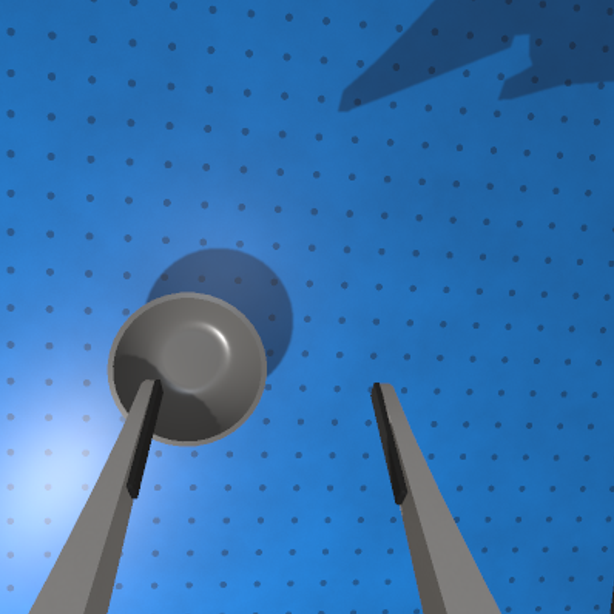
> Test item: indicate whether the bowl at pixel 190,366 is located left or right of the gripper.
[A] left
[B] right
[A] left
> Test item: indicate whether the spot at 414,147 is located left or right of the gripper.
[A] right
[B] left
[A] right
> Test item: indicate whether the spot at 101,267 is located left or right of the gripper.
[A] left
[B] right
[A] left
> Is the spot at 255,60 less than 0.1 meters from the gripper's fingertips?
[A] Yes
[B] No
[B] No
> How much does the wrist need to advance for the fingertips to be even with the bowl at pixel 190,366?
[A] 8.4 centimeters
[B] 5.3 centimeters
[A] 8.4 centimeters
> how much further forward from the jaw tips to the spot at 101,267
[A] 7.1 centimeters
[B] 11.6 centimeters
[B] 11.6 centimeters
